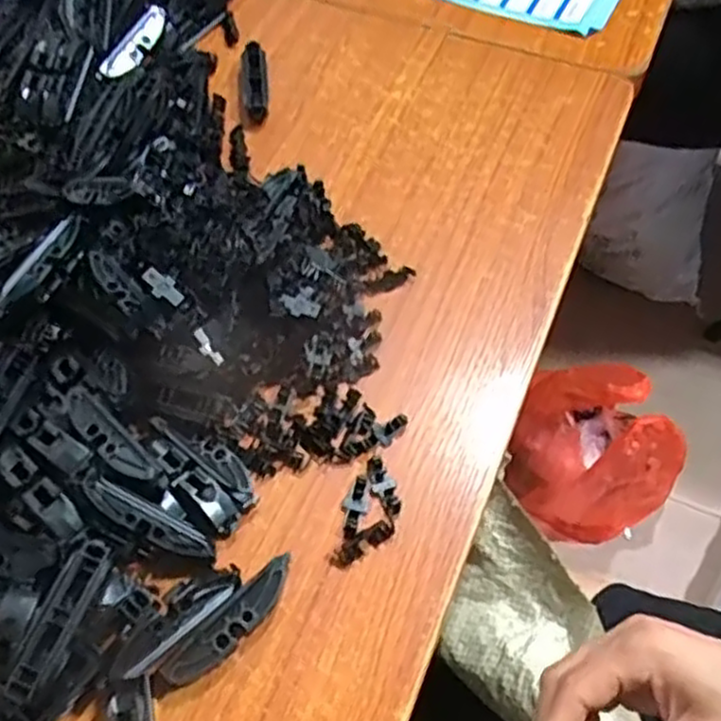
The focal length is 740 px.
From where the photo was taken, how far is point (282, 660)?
1.205 ft

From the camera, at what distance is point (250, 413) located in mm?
431

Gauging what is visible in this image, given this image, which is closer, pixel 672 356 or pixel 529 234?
pixel 529 234

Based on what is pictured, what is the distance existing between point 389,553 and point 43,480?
0.601 ft

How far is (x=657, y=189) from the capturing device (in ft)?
3.333

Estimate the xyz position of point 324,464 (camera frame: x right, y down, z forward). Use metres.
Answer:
(-0.021, 0.059, 0.420)

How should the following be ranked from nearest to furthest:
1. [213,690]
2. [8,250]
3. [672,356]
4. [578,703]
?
1. [578,703]
2. [213,690]
3. [8,250]
4. [672,356]

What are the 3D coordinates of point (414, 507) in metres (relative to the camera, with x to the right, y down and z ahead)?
(0.030, 0.080, 0.404)

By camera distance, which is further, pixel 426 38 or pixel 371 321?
pixel 426 38

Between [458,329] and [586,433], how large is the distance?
582 millimetres

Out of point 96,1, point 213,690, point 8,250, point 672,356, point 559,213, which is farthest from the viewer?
point 672,356

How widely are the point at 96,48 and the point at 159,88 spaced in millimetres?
99

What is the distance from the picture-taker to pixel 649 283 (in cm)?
116.1

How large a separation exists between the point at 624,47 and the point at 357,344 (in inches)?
14.13

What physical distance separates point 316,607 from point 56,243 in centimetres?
26.4

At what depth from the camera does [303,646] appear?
0.371 meters

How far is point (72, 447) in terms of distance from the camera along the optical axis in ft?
1.251

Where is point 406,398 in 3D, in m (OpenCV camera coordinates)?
(0.027, 0.023, 0.440)

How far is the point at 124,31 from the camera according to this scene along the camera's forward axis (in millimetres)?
593

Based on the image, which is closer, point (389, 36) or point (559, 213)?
point (559, 213)

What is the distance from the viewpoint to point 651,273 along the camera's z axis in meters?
1.145

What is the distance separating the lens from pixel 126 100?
506mm

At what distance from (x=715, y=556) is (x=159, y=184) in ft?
2.854
